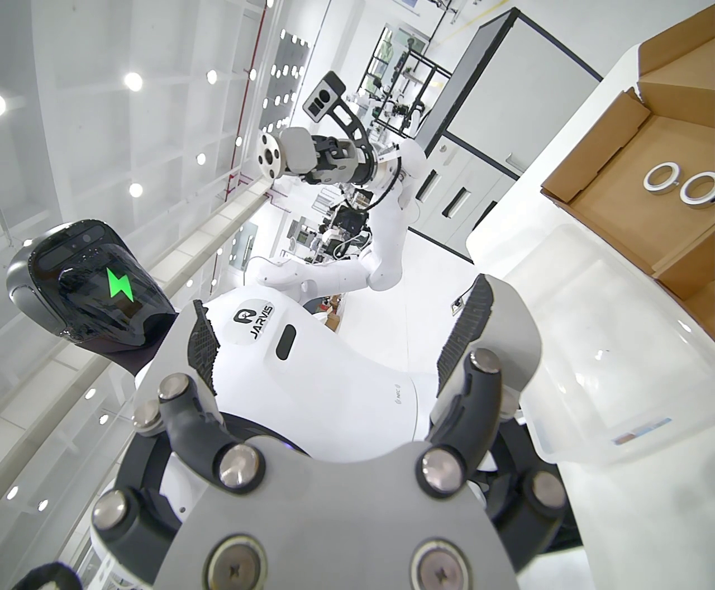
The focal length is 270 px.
In terms of distance from the camera, by what margin does pixel [109, 181] exceed pixel [607, 178]? I need it in inches. Answer in a sentence.

The distance from the camera to pixel [109, 181] exceeds that to pixel [607, 178] by 120.2 inches.

farther from camera: pixel [355, 149] or pixel [243, 186]? Answer in a sentence.

Between pixel [355, 149] and pixel [243, 186], the one lying at greater depth is pixel [243, 186].

Let me know whether pixel [494, 402] is farther from the camera than 1.3 inches. (yes/no)

yes

What's the range from the camera to pixel [295, 157]? I need it in inches. Answer in a sentence.

Pixel [295, 157] lies at roughly 13.4 inches from the camera.

Looking at this photo, what's the depth of pixel [134, 159]? I need it in inches. Answer in a sentence.

The z-distance from the camera to pixel [134, 159] is 147.1 inches.

dist pixel [134, 159] to pixel [607, 178]? I need it in inches. Answer in a sentence.

A string stretched from pixel [134, 159] to pixel [607, 178] would measure 199.2 inches.

What is the distance between pixel [243, 186] and pixel [295, 157], measured point to point? I need it in inches. Answer in a sentence.

Pixel [295, 157] lies at a distance from pixel [243, 186] of about 260.6 inches.

